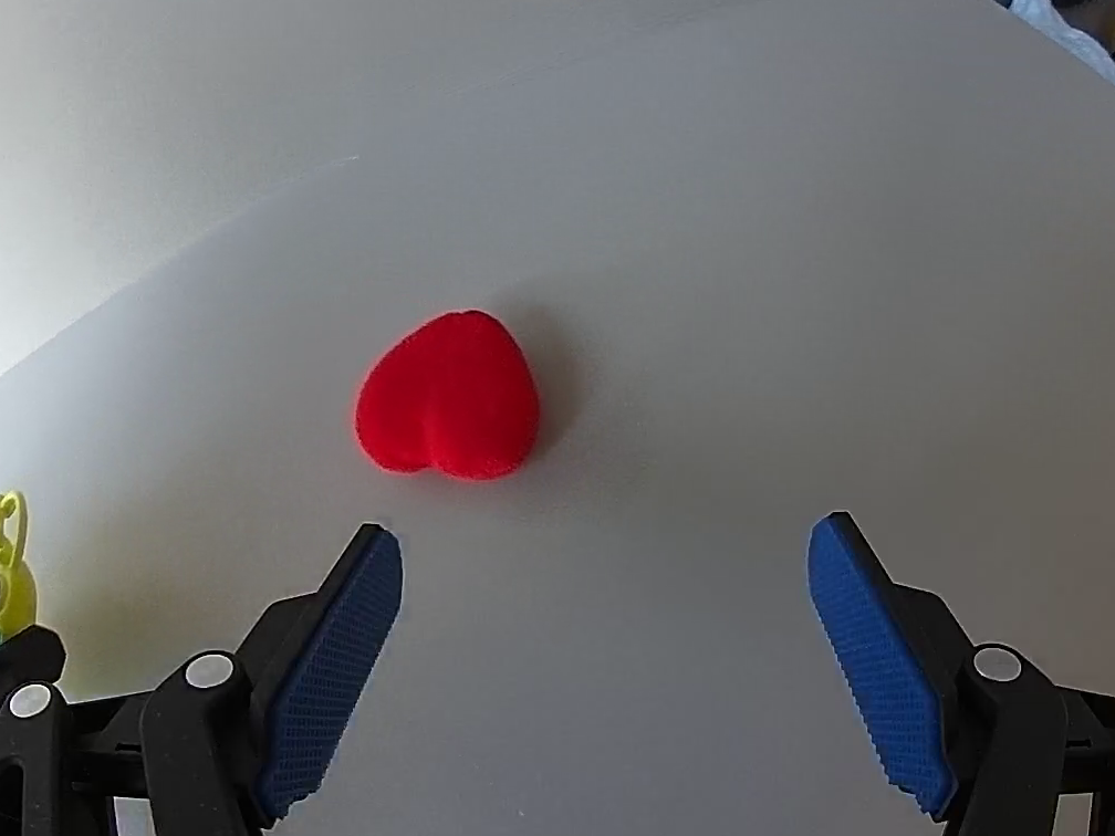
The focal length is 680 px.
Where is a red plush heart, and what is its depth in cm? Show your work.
Position in the image: (448, 398)
Edge pixels: (441, 470), (457, 311)
Apparent span = √((457 − 441)² + (470 − 311)²) = 160 px
True span ≈ 4.1 cm
Depth = focal length × true span / apparent span = 680 × 4.1 / 160 = 17.4 cm
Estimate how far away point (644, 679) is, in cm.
14.0
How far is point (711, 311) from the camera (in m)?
0.19
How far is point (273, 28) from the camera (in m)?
0.20
